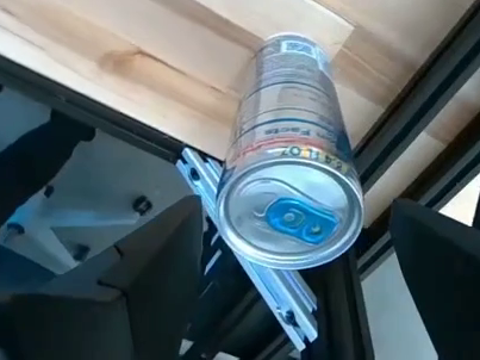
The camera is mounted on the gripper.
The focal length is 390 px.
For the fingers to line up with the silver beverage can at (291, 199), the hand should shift 0.4 centimeters to the left.
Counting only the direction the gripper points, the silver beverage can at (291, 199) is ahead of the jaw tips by 2.2 centimeters.
